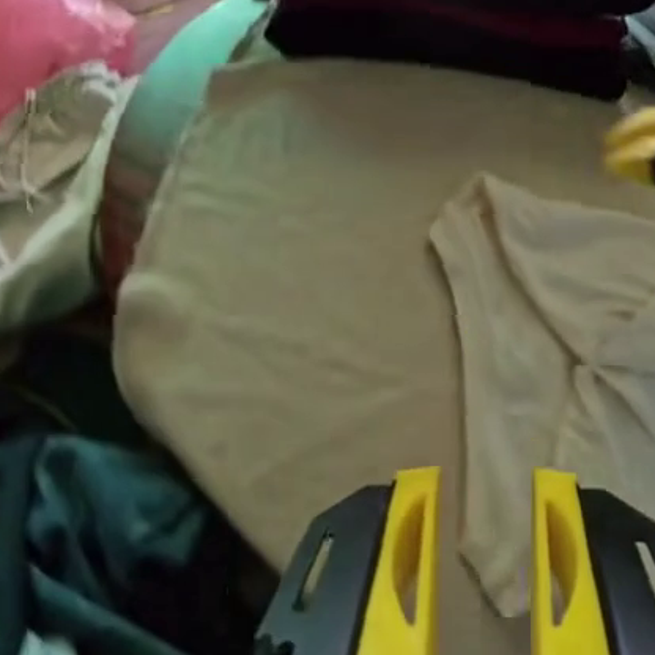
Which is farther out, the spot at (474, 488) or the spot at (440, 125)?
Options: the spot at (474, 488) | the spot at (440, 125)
the spot at (440, 125)
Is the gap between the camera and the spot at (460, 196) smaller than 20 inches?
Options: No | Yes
Yes
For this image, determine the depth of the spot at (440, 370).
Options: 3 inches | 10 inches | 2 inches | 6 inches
10 inches
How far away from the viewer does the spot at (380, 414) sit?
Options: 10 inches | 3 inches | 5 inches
10 inches
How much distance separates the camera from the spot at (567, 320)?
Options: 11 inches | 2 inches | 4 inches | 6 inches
11 inches
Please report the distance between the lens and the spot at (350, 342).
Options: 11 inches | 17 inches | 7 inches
11 inches
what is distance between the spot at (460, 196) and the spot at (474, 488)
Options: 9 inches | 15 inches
9 inches
